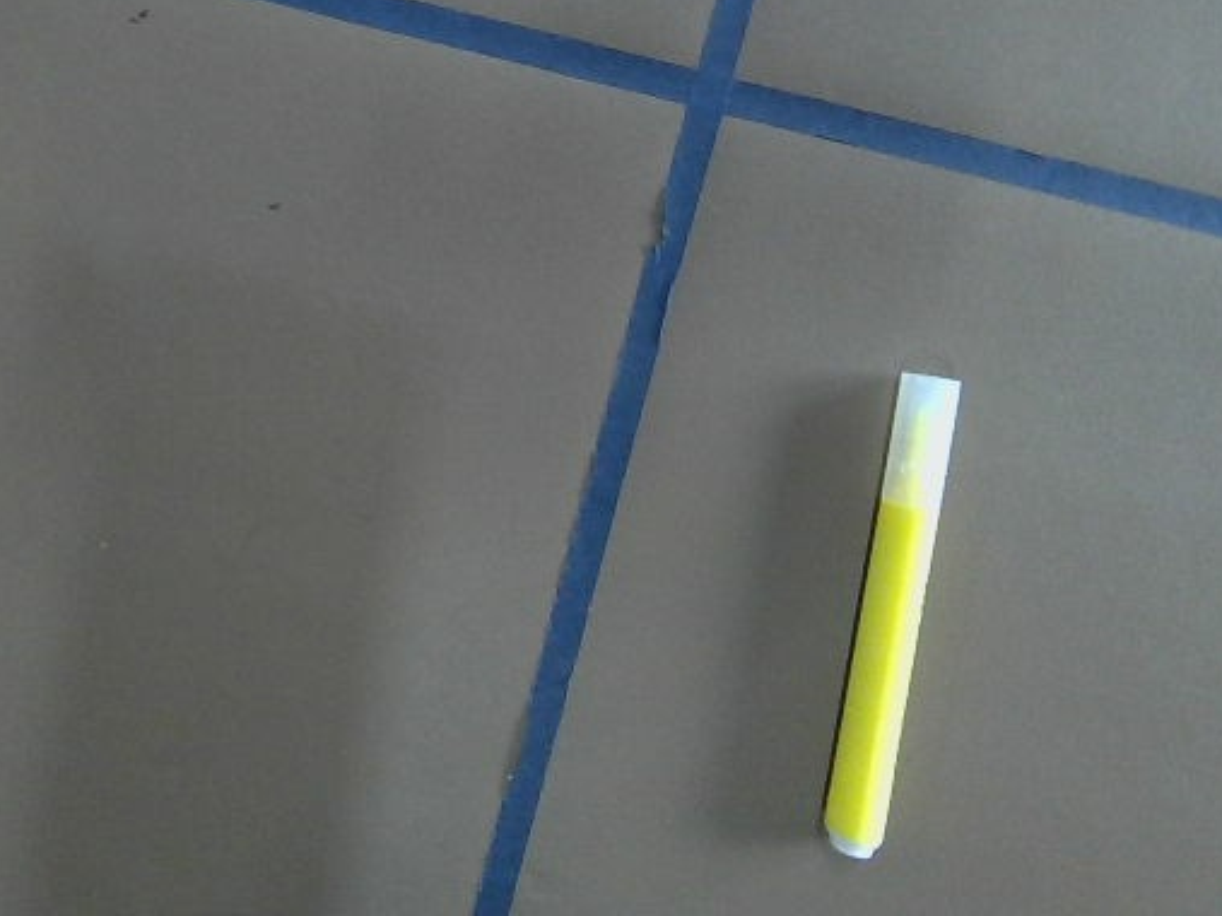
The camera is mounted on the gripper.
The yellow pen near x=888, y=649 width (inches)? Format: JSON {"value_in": 0.6}
